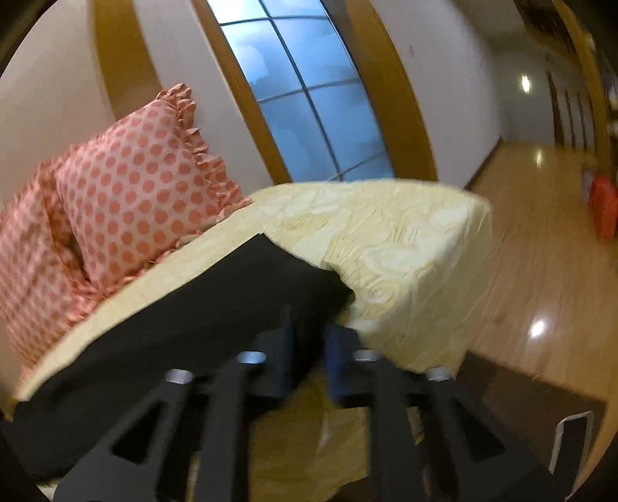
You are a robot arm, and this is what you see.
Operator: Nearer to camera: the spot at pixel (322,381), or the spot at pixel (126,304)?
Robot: the spot at pixel (322,381)
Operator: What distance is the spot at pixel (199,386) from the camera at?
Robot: approximately 6.6 cm
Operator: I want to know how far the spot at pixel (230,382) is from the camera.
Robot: approximately 6.5 cm
